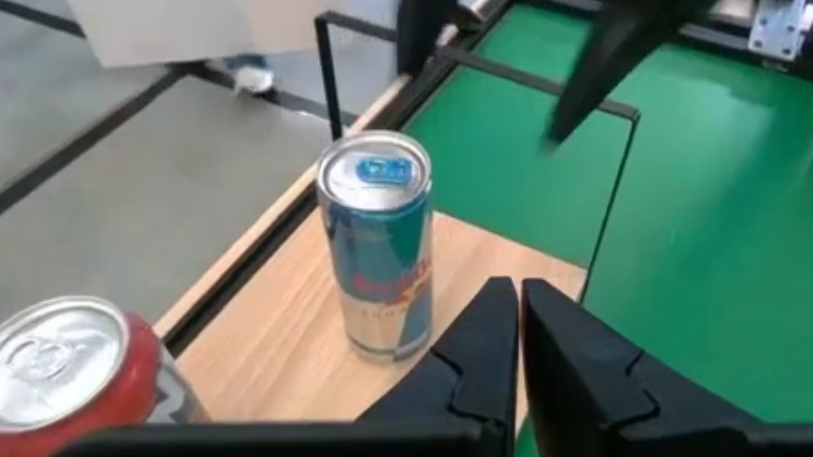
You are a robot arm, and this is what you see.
Measured from the camera, the farther of the silver-blue can at pixel column 379, row 240 and the red can at pixel column 55, row 370 is the silver-blue can.
The estimated width of the silver-blue can at pixel column 379, row 240 is 0.05 m.
